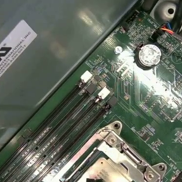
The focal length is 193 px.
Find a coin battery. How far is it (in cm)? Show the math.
Pixel: (150, 54)
Opposite edges: (134, 57), (160, 57)
Apparent size = 160 - 134 = 26 px
Real size ~ 2.3 cm
Distance = focal length * real size / apparent size = 193 * 2.3 / 26 = 17.1 cm
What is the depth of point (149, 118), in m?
0.176
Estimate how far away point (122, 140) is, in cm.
17.2
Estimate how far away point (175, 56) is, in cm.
17.6
